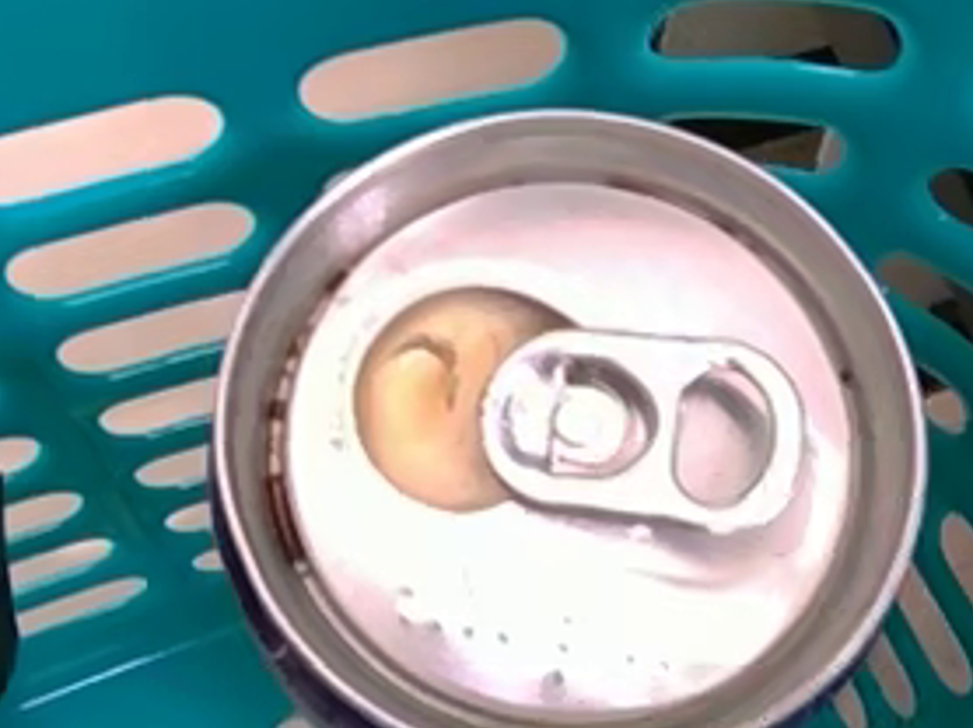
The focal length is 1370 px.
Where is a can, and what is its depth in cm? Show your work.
Location: (568, 421)
Edges: (256, 629), (879, 295)
Size in the image = √((879 − 256)² + (629 − 295)²) = 707 px
Physical size ≈ 5.6 cm
Depth = focal length × physical size / size in the image = 1370 × 5.6 / 707 = 10.9 cm
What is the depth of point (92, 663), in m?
0.237
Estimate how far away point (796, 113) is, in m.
0.146
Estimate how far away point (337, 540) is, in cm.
10.3
